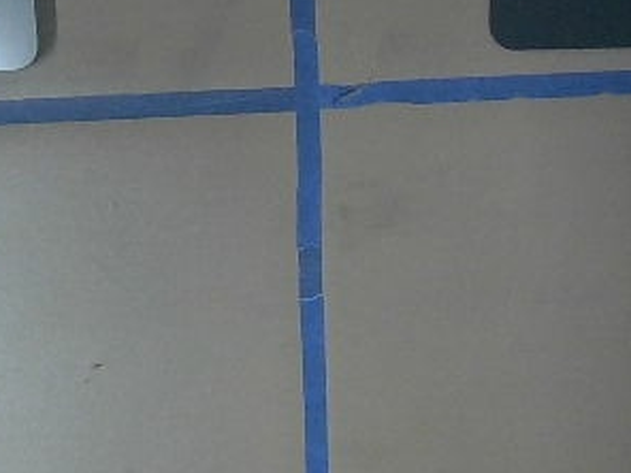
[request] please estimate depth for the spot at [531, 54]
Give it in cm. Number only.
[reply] 41.3
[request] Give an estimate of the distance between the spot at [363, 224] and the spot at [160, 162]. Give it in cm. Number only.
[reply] 8.9
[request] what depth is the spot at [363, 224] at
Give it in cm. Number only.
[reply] 42.1
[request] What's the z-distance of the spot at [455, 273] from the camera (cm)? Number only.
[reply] 42.8
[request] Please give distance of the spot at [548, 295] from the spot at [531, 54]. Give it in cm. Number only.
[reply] 10.3
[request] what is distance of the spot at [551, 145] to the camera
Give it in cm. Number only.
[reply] 42.1
